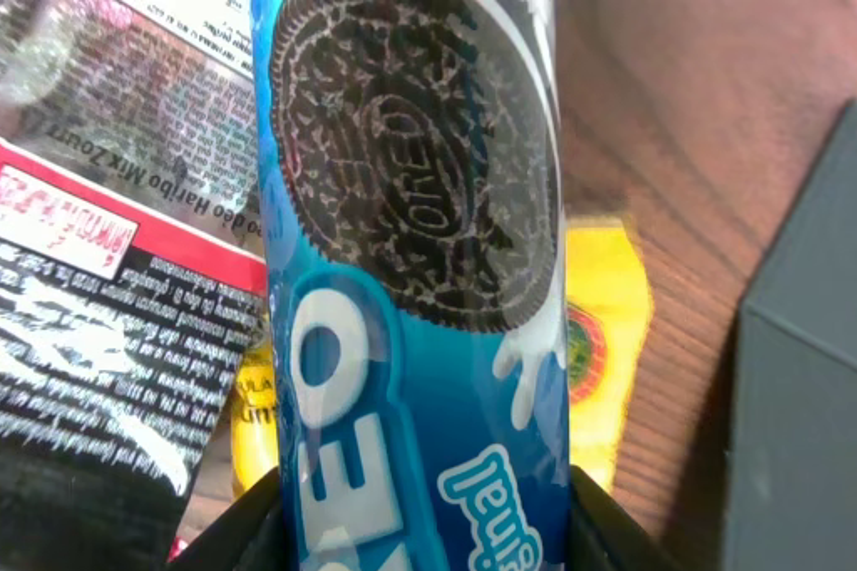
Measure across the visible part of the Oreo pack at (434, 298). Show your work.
Real span ≈ 4.0 cm
Edge pixels: (269, 307), (562, 292)
Span in the image = sqrt((562 - 269)^2 + (307 - 292)^2) = 293 px
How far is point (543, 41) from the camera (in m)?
0.07
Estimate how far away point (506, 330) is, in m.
0.07
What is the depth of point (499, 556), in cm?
6.9
